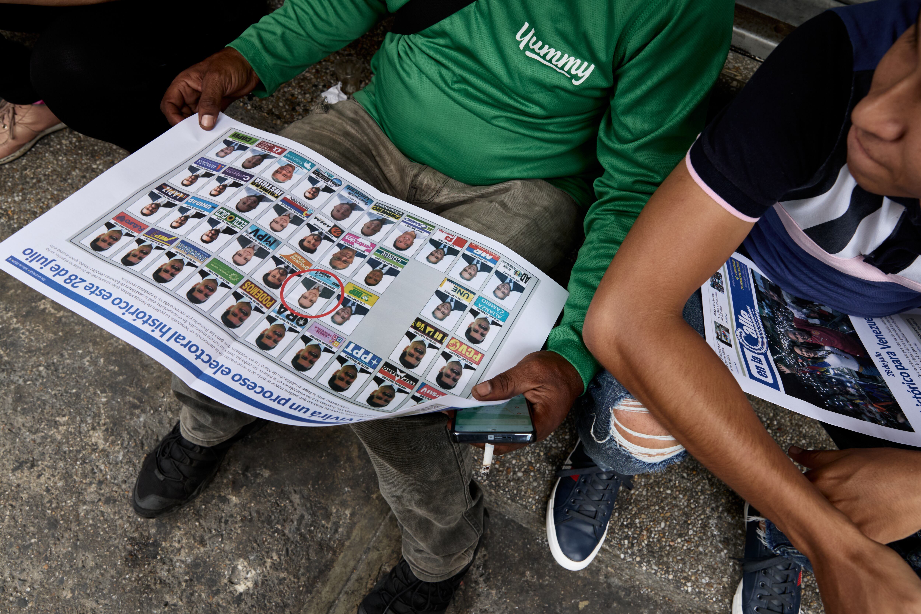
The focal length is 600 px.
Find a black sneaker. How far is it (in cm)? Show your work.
Location: (180, 471)
Opposite edges: (133, 504), (261, 418)
Span in the image = sqrt((261 - 133)**2 + (504 - 418)**2) = 154 px
Physical span ~ 23.3 cm
Depth = focal length * physical span / span in the image = 600 * 23.3 / 154 = 90.8 cm
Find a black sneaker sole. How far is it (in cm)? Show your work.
Location: (201, 486)
Opposite edges: (140, 515), (267, 420)
Span in the image = sqrt((267 - 140)**2 + (515 - 420)**2) = 159 px
Physical span ~ 25.3 cm
Depth = focal length * physical span / span in the image = 600 * 25.3 / 159 = 95.5 cm
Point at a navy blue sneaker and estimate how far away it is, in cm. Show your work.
Location: (581, 509)
Opposite edges: (567, 568), (581, 442)
Span in the image = sqrt((581 - 567)**2 + (568 - 442)**2) = 127 px
Physical span ~ 19.7 cm
Depth = focal length * physical span / span in the image = 600 * 19.7 / 127 = 93.1 cm
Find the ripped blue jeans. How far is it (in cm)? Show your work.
Location: (602, 413)
Opposite edges: (595, 461), (698, 290)
Span in the image = sqrt((698 - 595)**2 + (461 - 290)**2) = 200 px
Physical span ~ 26.5 cm
Depth = focal length * physical span / span in the image = 600 * 26.5 / 200 = 79.5 cm
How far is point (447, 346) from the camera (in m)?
0.691
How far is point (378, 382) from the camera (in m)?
0.663
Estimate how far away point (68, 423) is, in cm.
98.2
